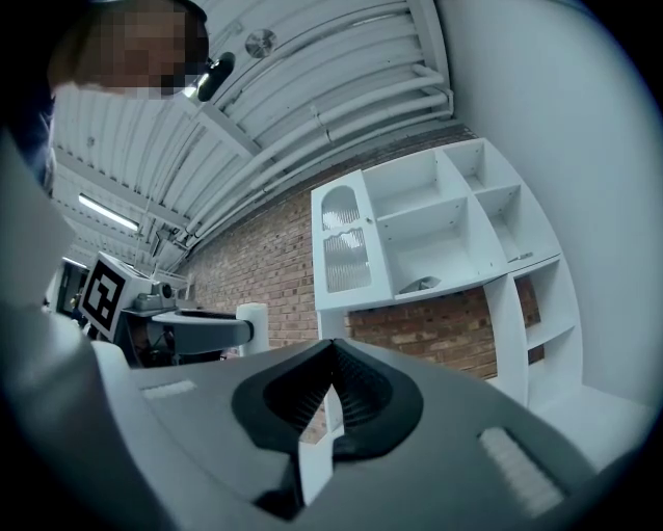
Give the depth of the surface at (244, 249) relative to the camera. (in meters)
1.592
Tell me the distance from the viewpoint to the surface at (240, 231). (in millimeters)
1781
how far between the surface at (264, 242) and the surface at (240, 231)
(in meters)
0.630
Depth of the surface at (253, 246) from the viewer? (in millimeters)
1518
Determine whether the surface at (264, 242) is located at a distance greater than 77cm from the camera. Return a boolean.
True
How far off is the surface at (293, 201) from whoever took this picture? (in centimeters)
142.4
